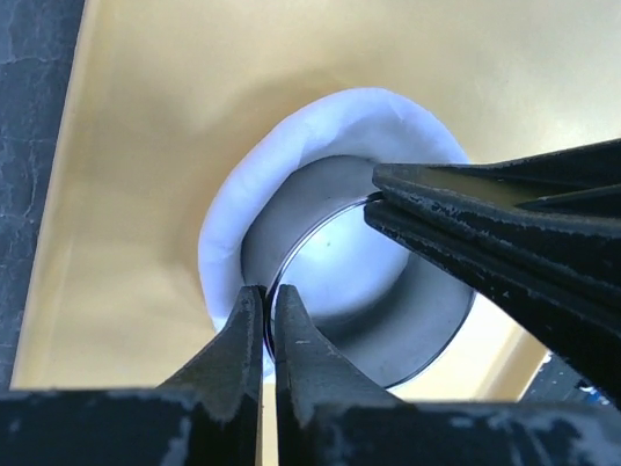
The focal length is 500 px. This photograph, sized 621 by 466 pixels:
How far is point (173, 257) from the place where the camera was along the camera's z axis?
0.521 feet

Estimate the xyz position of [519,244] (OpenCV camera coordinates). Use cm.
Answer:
(4.0, 0.2, 9.8)

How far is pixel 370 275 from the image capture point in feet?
0.570

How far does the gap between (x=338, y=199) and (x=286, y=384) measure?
6.6 centimetres

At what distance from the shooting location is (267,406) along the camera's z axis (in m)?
0.082

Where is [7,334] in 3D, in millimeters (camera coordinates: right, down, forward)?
(-94, 31, 148)

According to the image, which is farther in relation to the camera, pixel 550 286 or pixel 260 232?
pixel 260 232

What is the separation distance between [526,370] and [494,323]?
0.139ft

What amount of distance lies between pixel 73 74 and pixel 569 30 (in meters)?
0.164

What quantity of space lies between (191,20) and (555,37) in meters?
0.127

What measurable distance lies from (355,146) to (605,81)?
0.383ft

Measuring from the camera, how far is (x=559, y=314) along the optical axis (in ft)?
0.308

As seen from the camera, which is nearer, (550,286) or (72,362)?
(550,286)

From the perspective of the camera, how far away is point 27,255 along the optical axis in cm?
14.1

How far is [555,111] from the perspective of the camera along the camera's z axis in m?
0.194

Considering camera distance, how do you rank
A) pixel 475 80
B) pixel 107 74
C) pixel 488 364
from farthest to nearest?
pixel 488 364
pixel 475 80
pixel 107 74

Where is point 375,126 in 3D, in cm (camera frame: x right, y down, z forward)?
(1.8, -3.0, 14.4)

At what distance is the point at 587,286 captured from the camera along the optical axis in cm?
9.0

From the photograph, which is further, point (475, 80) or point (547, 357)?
point (547, 357)

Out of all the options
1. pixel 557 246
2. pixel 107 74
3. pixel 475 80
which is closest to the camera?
pixel 557 246

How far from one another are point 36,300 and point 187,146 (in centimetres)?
6.6

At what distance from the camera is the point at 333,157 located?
0.479 feet

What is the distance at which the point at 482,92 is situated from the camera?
0.583ft
